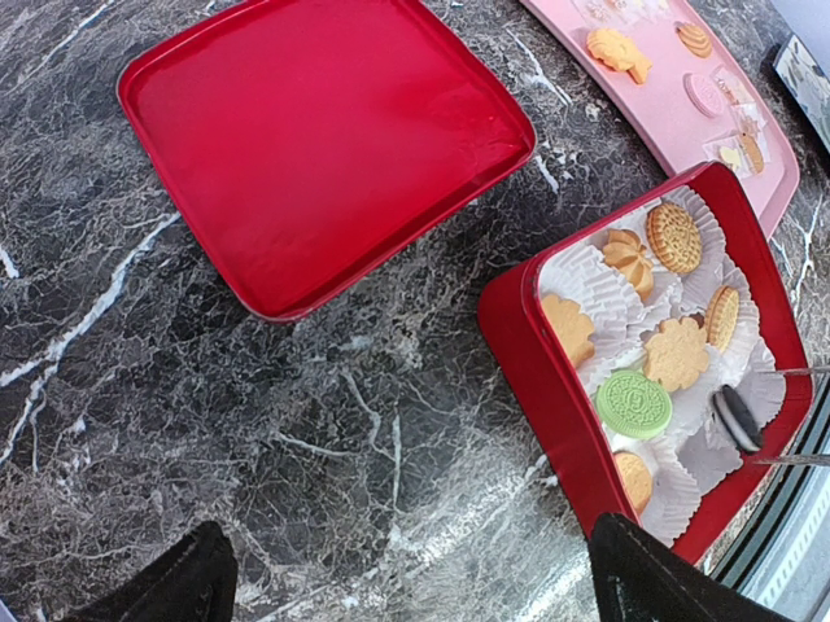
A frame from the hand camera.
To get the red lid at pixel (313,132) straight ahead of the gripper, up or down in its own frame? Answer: up
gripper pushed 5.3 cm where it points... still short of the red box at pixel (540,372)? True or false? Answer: True.
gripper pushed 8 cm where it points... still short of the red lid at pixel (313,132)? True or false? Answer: True.
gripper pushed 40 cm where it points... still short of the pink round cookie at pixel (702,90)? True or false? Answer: False.
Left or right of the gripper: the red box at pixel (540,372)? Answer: right
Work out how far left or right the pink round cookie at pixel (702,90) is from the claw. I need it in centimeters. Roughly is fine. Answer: 26 right
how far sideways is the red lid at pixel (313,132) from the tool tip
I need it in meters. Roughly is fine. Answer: 0.05 left
